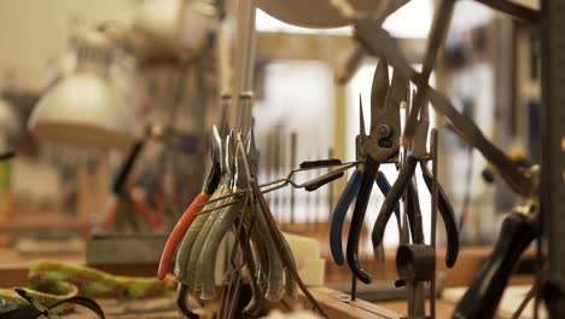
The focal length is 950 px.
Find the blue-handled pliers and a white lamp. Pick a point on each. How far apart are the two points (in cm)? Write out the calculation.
Blue-handled pliers: pixel (353, 195), depth ≈ 79.2 cm
White lamp: pixel (83, 104), depth ≈ 139.2 cm
Gap in the image plane ≈ 36.6 cm
Depth gap = 139.2 − 79.2 = 60.0 cm
Distance = √(gap in the image plane² + depth gap²) = √(36.6² + 60.0²) = 70.3 cm
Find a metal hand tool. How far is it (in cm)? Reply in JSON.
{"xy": [376, 151], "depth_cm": 74.9}
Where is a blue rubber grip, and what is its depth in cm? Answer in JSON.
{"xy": [342, 215], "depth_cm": 80.0}
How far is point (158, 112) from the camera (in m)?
1.965
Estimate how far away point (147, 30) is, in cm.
167.5
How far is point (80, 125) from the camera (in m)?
1.383
